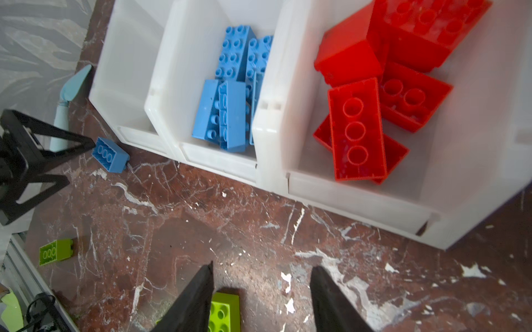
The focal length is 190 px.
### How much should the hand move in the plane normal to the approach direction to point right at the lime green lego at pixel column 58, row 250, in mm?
left 347 mm, then down 181 mm

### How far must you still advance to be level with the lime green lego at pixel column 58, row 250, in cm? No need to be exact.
17 cm

